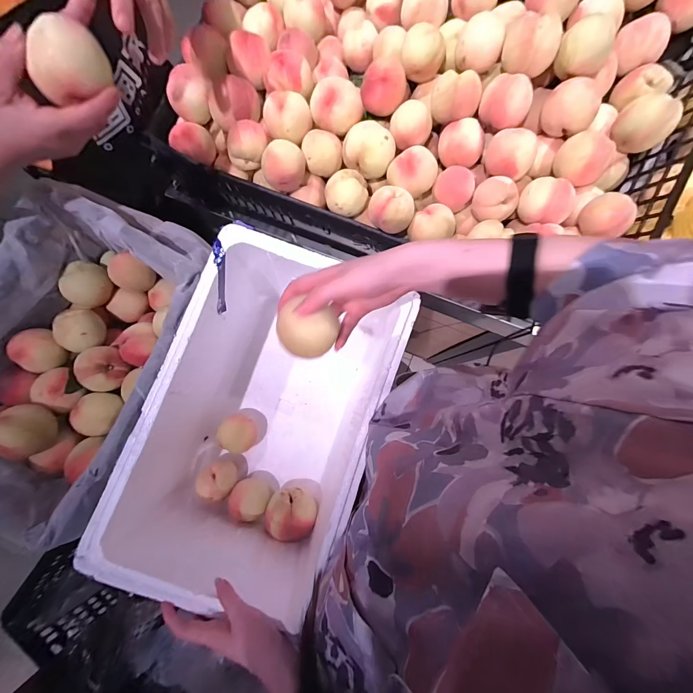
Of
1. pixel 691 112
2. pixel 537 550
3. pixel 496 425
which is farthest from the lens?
pixel 691 112

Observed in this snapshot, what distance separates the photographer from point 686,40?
1.558 feet

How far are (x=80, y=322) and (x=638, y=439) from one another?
0.667 metres

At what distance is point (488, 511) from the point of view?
16.5 centimetres

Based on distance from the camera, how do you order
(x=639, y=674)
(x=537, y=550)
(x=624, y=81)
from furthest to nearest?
(x=624, y=81)
(x=537, y=550)
(x=639, y=674)

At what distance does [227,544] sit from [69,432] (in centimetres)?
31.2

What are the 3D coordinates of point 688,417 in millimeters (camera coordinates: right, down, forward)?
(132, 28, 123)

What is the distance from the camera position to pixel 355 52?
1.821 feet

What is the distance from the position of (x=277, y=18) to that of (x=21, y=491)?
86.4cm

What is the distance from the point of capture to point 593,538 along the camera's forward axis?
121mm

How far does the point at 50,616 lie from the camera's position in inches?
35.87

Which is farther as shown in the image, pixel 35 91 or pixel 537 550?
pixel 35 91

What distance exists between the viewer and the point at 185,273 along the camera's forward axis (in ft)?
1.446

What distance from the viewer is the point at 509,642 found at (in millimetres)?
121

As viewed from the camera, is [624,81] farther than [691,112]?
Yes

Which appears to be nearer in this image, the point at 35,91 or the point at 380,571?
the point at 380,571

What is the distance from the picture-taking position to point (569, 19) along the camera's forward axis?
0.473 m

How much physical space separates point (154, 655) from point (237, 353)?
84.4cm

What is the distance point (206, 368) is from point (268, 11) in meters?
0.615

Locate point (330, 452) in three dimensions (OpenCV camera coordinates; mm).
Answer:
(-31, 209, 630)

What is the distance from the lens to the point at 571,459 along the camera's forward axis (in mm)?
155

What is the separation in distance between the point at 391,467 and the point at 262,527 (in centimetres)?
41.3

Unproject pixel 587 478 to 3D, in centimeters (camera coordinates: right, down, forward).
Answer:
(11.0, 6.0, 14.6)
